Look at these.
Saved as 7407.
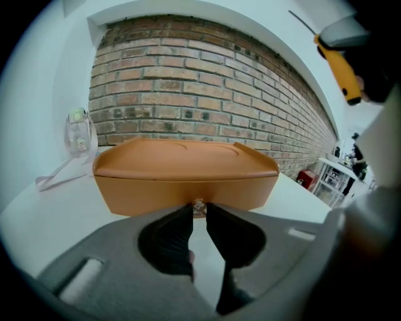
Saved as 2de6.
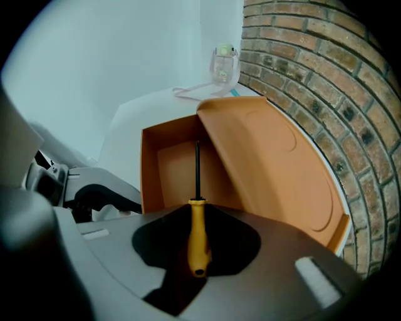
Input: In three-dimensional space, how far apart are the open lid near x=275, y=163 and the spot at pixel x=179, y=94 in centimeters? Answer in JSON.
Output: {"answer_cm": 37.8}
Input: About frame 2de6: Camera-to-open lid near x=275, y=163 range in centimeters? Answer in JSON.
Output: {"answer_cm": 8.3}
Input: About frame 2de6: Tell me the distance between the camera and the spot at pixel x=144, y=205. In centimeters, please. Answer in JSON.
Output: {"answer_cm": 7.9}
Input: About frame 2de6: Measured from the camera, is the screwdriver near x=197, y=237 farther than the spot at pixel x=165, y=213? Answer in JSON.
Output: {"answer": true}
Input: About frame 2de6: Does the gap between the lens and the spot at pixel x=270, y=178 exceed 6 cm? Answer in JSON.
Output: {"answer": true}
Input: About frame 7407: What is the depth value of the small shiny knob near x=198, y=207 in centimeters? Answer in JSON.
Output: {"answer_cm": 10.4}
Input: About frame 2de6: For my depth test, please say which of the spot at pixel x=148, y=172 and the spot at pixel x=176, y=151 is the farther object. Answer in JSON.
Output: {"answer": "spot at pixel x=176, y=151"}
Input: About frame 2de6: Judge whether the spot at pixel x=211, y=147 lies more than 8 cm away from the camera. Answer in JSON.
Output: {"answer": true}
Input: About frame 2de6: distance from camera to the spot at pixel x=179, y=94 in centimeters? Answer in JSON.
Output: {"answer_cm": 31.7}
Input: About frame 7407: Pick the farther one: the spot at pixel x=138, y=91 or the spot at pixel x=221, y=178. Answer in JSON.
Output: {"answer": "spot at pixel x=138, y=91"}
